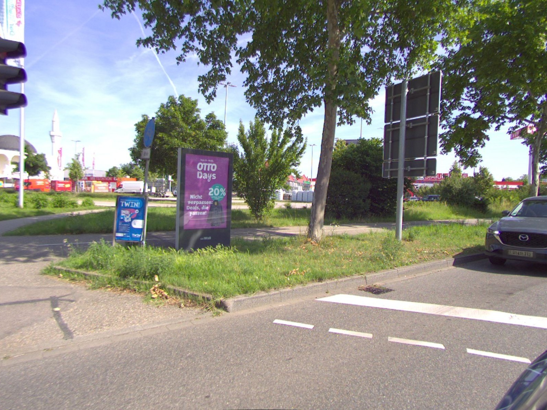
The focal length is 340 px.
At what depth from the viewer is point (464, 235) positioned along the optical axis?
41.4ft

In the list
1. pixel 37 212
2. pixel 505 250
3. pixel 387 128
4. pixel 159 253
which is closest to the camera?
pixel 159 253

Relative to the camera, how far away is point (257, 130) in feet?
53.4

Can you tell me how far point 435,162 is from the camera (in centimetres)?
991

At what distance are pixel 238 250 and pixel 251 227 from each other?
20.7 ft

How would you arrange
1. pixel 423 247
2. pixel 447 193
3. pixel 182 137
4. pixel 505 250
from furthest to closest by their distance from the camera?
1. pixel 447 193
2. pixel 182 137
3. pixel 423 247
4. pixel 505 250

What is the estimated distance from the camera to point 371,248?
8715mm

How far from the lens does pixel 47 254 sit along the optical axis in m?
7.18

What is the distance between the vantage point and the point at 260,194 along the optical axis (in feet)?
54.0

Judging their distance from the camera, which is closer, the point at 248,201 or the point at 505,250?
the point at 505,250

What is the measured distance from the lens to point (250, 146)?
15539 millimetres

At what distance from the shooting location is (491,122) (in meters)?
18.8

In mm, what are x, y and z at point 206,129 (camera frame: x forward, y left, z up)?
(23158, 4603, 5001)

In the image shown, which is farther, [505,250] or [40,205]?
[40,205]

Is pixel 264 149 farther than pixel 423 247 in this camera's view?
Yes

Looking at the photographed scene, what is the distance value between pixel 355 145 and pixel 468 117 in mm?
7284

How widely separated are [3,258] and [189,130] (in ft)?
54.9

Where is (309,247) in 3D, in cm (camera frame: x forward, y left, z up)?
(764, -80, -92)

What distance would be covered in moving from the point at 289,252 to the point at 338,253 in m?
1.14

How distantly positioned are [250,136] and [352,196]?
6680 millimetres

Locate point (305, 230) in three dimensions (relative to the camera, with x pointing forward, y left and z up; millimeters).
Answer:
(8574, -810, -606)

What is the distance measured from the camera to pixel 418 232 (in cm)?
1242

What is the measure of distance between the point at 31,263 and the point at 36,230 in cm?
404
